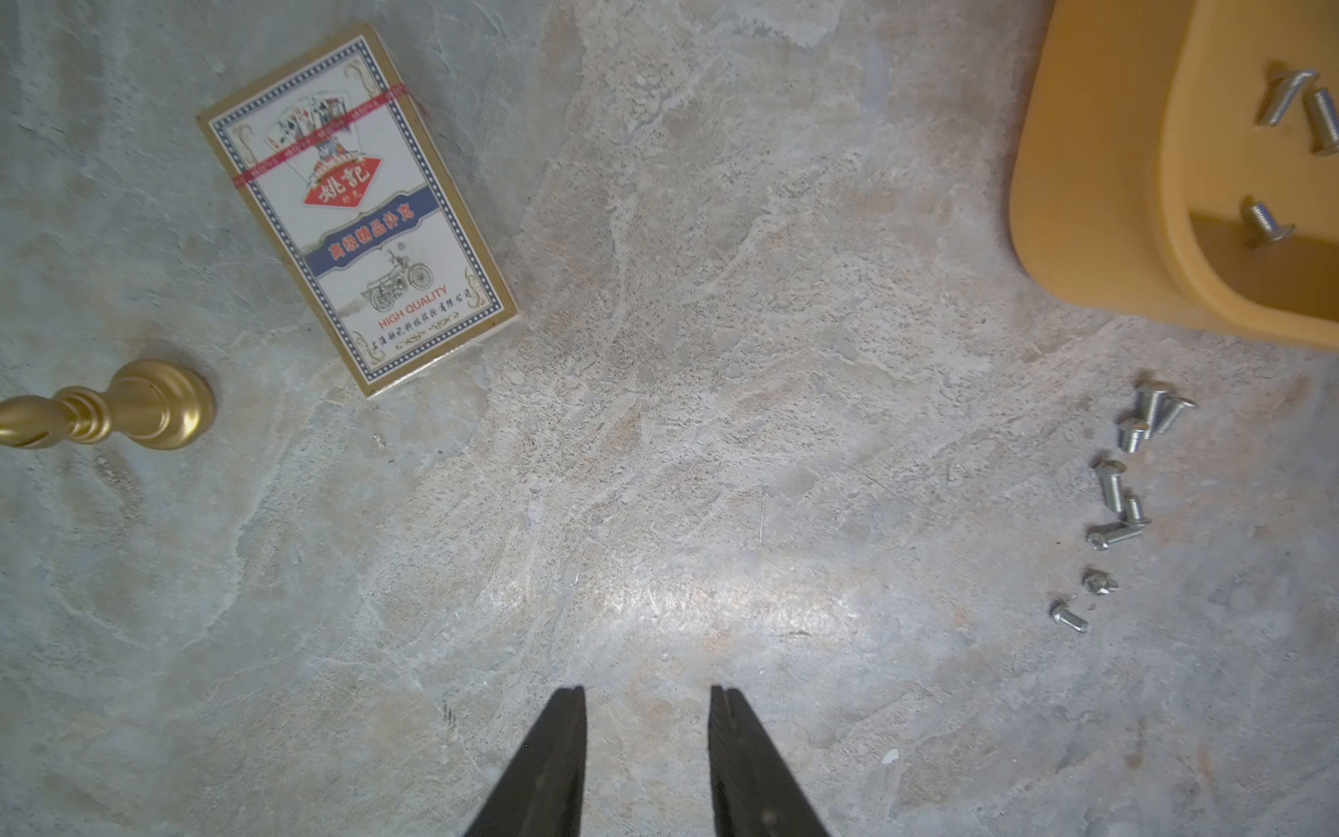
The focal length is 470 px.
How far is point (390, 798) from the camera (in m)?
0.201
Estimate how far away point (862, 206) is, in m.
0.174
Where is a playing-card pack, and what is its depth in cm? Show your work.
Location: (358, 210)
Edge pixels: (285, 257), (445, 167)
Size in the image = √((445 - 285)² + (257 - 167)²) = 184 px
True size ≈ 5.5 cm
Depth = focal length · true size / size in the image = 470 · 5.5 / 184 = 14.0 cm
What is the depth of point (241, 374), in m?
0.165
